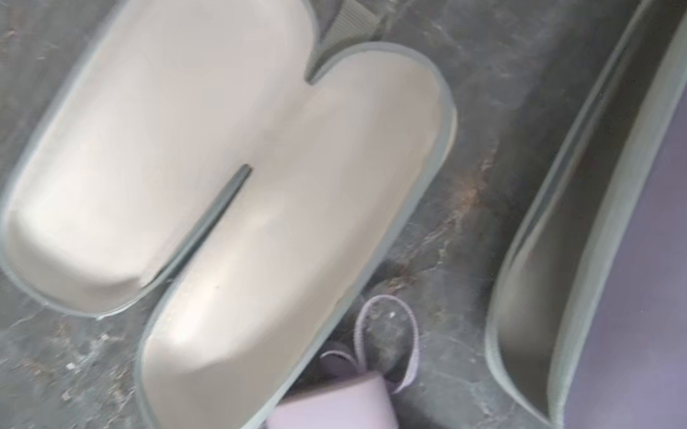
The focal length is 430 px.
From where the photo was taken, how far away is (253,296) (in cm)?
19.5

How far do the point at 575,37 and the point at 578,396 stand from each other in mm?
135

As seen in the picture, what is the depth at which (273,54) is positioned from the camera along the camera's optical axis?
182 mm

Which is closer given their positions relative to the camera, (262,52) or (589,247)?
(589,247)

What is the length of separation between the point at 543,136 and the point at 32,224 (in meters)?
0.227

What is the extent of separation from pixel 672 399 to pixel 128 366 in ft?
0.734

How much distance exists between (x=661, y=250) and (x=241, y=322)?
6.15 inches

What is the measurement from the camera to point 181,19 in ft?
0.550

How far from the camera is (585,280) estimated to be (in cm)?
15.3

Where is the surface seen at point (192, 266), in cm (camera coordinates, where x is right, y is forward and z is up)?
(-7.4, 19.8, -2.4)

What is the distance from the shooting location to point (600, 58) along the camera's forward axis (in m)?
0.196

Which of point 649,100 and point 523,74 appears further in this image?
point 523,74

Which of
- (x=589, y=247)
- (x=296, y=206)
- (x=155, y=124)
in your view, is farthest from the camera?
(x=296, y=206)

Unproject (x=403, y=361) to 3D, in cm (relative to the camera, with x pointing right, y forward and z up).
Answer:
(2.5, 19.4, -6.1)

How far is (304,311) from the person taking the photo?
7.03 inches

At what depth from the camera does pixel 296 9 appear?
179 millimetres

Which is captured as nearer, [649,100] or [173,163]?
[649,100]

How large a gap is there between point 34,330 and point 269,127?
0.575 feet

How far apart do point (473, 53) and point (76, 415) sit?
264 millimetres

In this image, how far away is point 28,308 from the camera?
0.729 feet

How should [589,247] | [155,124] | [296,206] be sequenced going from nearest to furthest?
[589,247], [155,124], [296,206]

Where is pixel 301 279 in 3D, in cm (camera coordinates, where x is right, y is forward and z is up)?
(-2.0, 18.8, -2.7)

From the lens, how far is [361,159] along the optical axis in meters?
0.188
